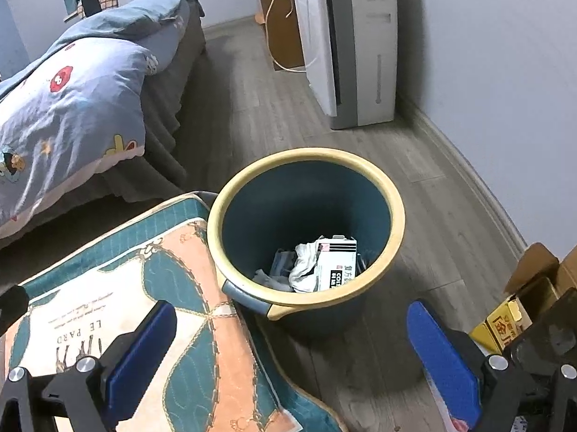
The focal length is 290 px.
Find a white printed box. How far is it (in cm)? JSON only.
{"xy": [337, 268], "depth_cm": 47.4}
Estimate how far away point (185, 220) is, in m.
0.43
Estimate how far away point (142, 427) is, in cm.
24.4
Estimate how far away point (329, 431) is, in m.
0.28
